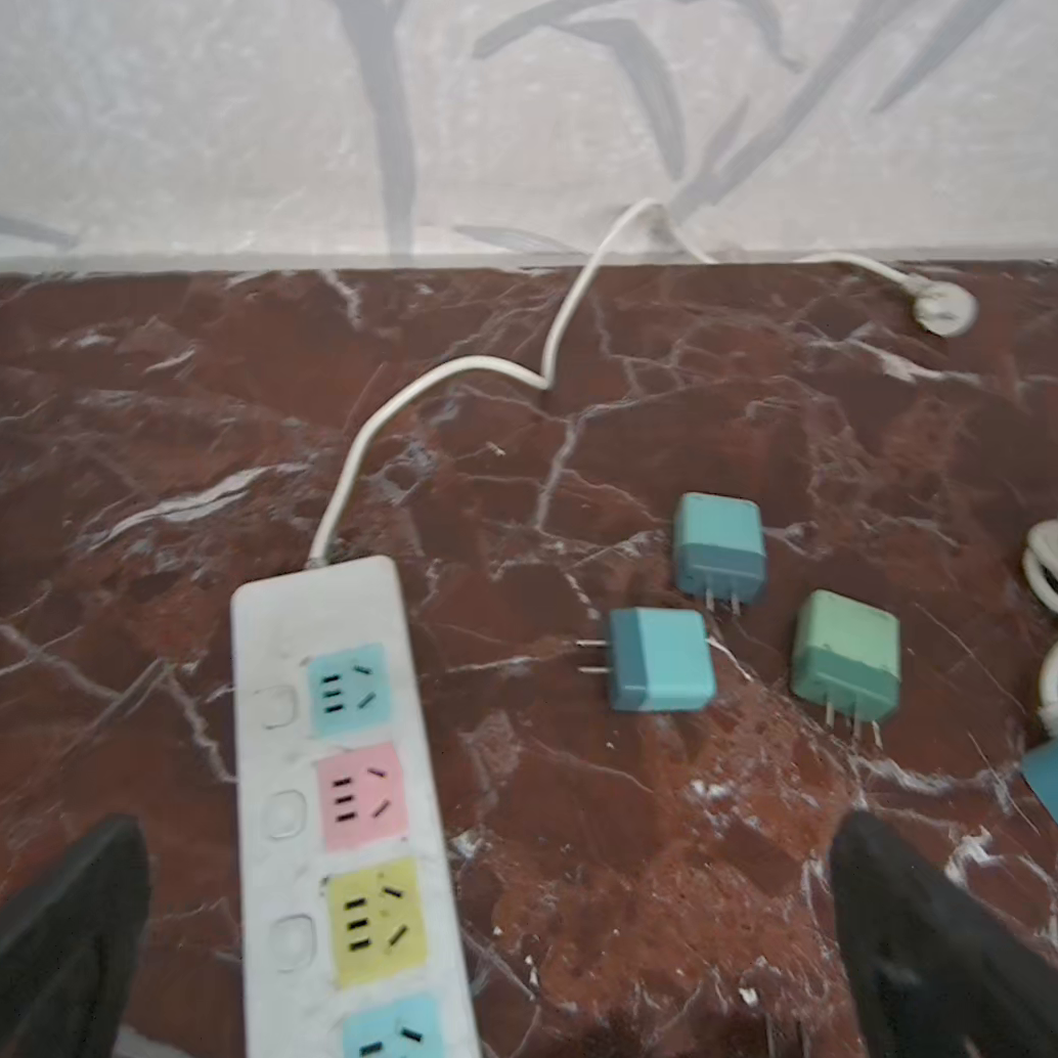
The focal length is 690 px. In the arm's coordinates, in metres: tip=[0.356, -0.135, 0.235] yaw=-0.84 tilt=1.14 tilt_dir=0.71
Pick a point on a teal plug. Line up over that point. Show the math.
Teal plug: pixel (718, 526)
Spot straight below the gripper: (466, 975)
Gap right in the image ≈ 0.130 m
Gap up in the image ≈ 0.183 m
Image right, in the arm's axes = (cos(yaw), sin(yaw)) = (cos(-0.84), sin(-0.84)) = (0.667, -0.745)
Image up, in the arm's axes = (-sin(yaw), cos(yaw)) = (0.745, 0.667)
Move = gap right * image right + gap up * image up = 0.130 * (0.667, -0.745) + 0.183 * (0.745, 0.667) = (0.223, 0.025) m
New position = tip + move = (0.356, -0.135) + (0.223, 0.025) = (0.579, -0.110) m
Length of the move = sqrt(0.223^2 + 0.025^2) = 0.224 m
Lined up before the move (within 0.02 m)? 0.224 >= 0.02, so no
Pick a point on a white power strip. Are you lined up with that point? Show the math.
White power strip: pixel (357, 973)
Spot straight below the gripper: (466, 975)
Gap right in the image ≈ -0.040 m
Gap up in the image ≈ 0.001 m
Image right, in the arm's axes = (cos(yaw), sin(yaw)) = (cos(-0.84), sin(-0.84)) = (0.667, -0.745)
Image up, in the arm's axes = (-sin(yaw), cos(yaw)) = (0.745, 0.667)
Move = gap right * image right + gap up * image up = -0.040 * (0.667, -0.745) + 0.001 * (0.745, 0.667) = (-0.026, 0.030) m
New position = tip + move = (0.356, -0.135) + (-0.026, 0.030) = (0.330, -0.105) m
Length of the move = sqrt((-0.026)^2 + 0.030^2) = 0.040 m
Lined up (within 0.02 m)? 0.040 >= 0.02, so no
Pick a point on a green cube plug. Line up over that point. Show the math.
Green cube plug: pixel (848, 636)
Spot straight below the gripper: (466, 975)
Gap right in the image ≈ 0.182 m
Gap up in the image ≈ 0.125 m
Image right, in the arm's axes = (cos(yaw), sin(yaw)) = (cos(-0.84), sin(-0.84)) = (0.667, -0.745)
Image up, in the arm's axes = (-sin(yaw), cos(yaw)) = (0.745, 0.667)
Move = gap right * image right + gap up * image up = 0.182 * (0.667, -0.745) + 0.125 * (0.745, 0.667) = (0.215, -0.052) m
New position = tip + move = (0.356, -0.135) + (0.215, -0.052) = (0.571, -0.187) m
Length of the move = sqrt(0.215^2 + (-0.052)^2) = 0.221 m
Lined up before the move (within 0.02 m)? 0.221 >= 0.02, so no
